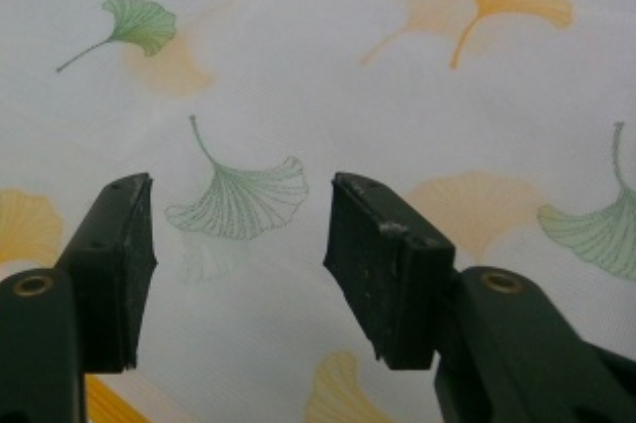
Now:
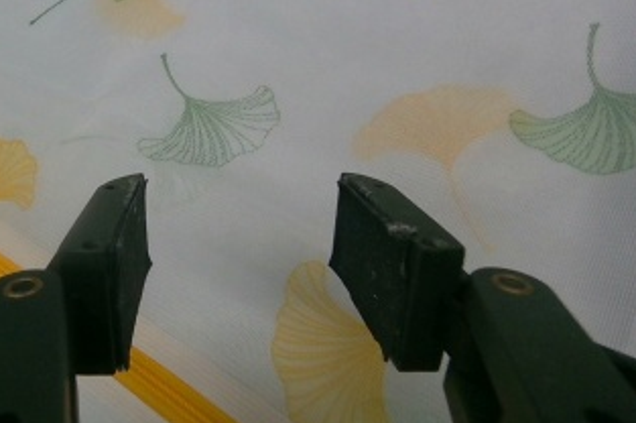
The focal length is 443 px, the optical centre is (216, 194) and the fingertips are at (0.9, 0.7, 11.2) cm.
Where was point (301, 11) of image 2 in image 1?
[332, 82]
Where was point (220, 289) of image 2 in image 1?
[247, 373]
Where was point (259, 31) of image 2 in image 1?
[289, 99]
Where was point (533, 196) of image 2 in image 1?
[562, 296]
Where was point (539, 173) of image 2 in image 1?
[568, 273]
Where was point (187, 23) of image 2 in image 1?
[218, 85]
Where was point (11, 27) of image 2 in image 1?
[37, 73]
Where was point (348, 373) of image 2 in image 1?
out of view
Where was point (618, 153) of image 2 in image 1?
out of view
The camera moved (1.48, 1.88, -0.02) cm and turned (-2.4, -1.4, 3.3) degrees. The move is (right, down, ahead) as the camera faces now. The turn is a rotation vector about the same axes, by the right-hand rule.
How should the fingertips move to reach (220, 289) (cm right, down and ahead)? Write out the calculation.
Same point in image 1: (247, 373)
Lens distortion: small
With the camera's turn undone = (247, 373) rotated by (2.4, 1.4, -3.3) degrees = (267, 350)
Shift in y = 350 − 289 = 61 px
Pixels from centre = 350 − 194 = 156 px
Depth = (focal length × move down − pixels from centre × move ahead) ÷ shift = (443 × 1.88 − 156 × (-0.02)) ÷ 61 = (832.84 − (-3.12)) ÷ 61 = 835.96 ÷ 61 = 13.7 cm
Right of the camera = (x − centre x) × depth ÷ focal length = (220 − 216) × 13.7 ÷ 443 = 0.1 cm
Down from the camera = (y − centre y) × depth ÷ focal length = (289 − 194) × 13.7 ÷ 443 = 2.9 cm
Offset = (right, down, depth) − fingertips = (0.1, 2.9, 13.7) − (0.9, 0.7, 11.2) = (-0.8, 2.2, 2.5) cm
Between the fingers? no
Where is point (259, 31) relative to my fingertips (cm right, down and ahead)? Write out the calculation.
Same point in image 1: (289, 99)
Lens distortion: small
With the camera's turn undone = (289, 99) rotated by (2.4, 1.4, -3.3) degrees = (295, 75)
Shift in y = 75 − 31 = 44 px
Pixels from centre = 75 − 194 = -119 px
Depth = (focal length × move down − pixels from centre × move ahead) ÷ shift = (443 × 1.88 − (-119) × (-0.02)) ÷ 44 = (832.84 − 2.38) ÷ 44 = 830.46 ÷ 44 = 18.9 cm
Right of the camera = (x − centre x) × depth ÷ focal length = (259 − 216) × 18.9 ÷ 443 = 1.8 cm
Down from the camera = (y − centre y) × depth ÷ focal length = (31 − 194) × 18.9 ÷ 443 = -7.0 cm
Offset = (right, down, depth) − fingertips = (1.8, -7.0, 18.9) − (0.9, 0.7, 11.2) = (0.9, -7.7, 7.7) cm
Between the fingers? no
